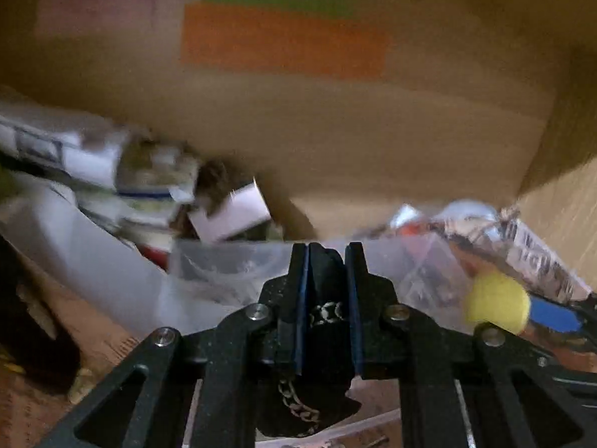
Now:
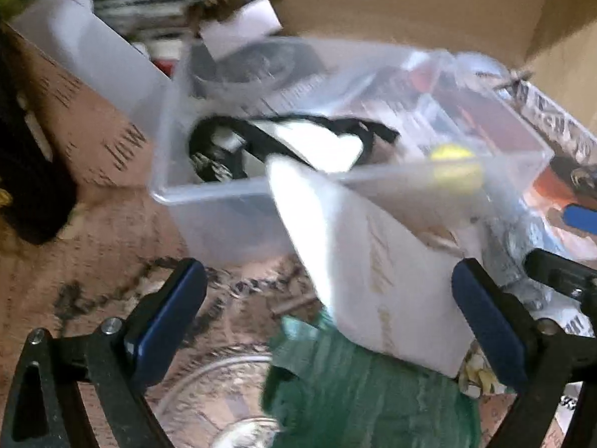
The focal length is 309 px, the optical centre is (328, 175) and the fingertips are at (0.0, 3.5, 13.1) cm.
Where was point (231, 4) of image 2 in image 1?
[221, 186]
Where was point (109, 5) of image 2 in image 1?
[93, 199]
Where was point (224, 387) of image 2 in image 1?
out of view
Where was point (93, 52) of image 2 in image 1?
[84, 254]
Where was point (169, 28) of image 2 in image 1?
[156, 229]
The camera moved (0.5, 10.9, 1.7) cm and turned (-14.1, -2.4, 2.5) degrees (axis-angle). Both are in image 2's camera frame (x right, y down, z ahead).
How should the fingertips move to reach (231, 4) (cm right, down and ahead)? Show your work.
Match in image 1: (221, 186)
Lens distortion: too large to triangulate
Depth ≈ 23.9 cm
Right of the camera ≈ -8.8 cm
Down from the camera ≈ -15.5 cm
From the fingertips = (right, down, depth) − fingertips = (-8.8, -15.5, 23.9) − (0.0, 3.5, 13.1) = (-8.8, -19.0, 10.8) cm
Between the fingers? no
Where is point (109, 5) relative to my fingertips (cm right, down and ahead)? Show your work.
Match in image 1: (93, 199)
Lens distortion: too large to triangulate
Depth ≈ 16.1 cm
Right of the camera ≈ -16.5 cm
Down from the camera ≈ -12.7 cm
From the fingertips = (right, down, depth) − fingertips = (-16.5, -12.7, 16.1) − (0.0, 3.5, 13.1) = (-16.5, -16.2, 3.0) cm
Between the fingers? no
